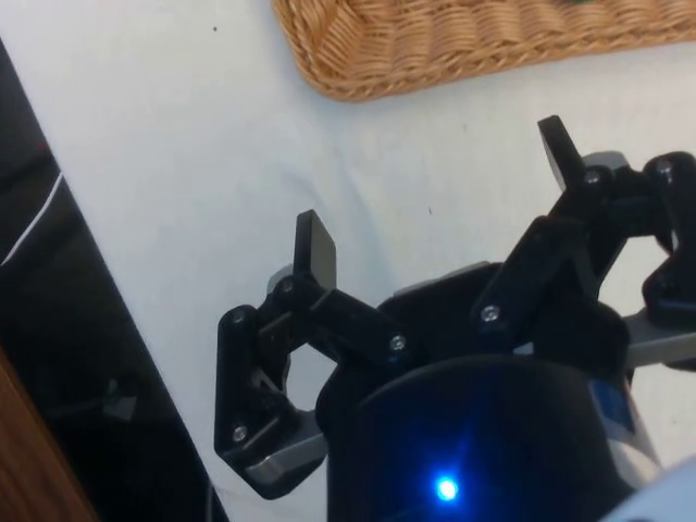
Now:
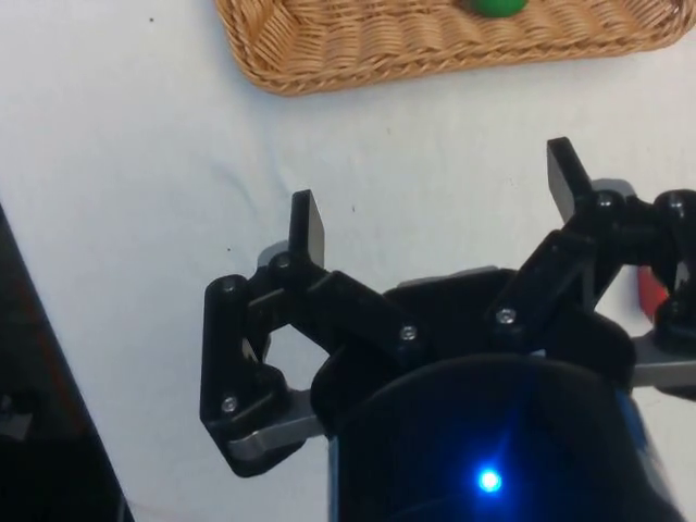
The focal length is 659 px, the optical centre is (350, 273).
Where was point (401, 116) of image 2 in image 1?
[478, 113]
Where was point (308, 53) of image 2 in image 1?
[375, 55]
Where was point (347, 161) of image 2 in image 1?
[421, 162]
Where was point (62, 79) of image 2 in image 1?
[133, 95]
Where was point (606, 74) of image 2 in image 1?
out of view
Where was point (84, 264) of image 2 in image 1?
[164, 274]
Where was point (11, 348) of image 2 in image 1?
[114, 335]
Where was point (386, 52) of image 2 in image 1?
[458, 49]
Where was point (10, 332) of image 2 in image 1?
[112, 320]
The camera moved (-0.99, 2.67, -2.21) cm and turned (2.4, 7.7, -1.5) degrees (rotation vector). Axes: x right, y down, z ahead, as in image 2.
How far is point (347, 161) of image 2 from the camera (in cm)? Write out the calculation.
Same point in image 1: (421, 162)
Lens distortion: small
Corrected for the turn = (421, 162) rotated by (-2.4, -7.7, 1.5) degrees = (334, 192)
Parallax in y = 192 - 161 = 31 px
Pixels from centre = 192 - 273 = -81 px
Depth = (focal length × move down - pixels from centre × move ahead) / parallax = (659 × 2.67 - (-81) × (-2.21)) / 31 = (1759.53 - 179.01) / 31 = 1580.52 / 31 = 51.0 cm
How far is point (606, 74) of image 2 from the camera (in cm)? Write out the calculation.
Same point in image 1: out of view, so can't triangulate
Depth by eye ≈ 47.9 cm
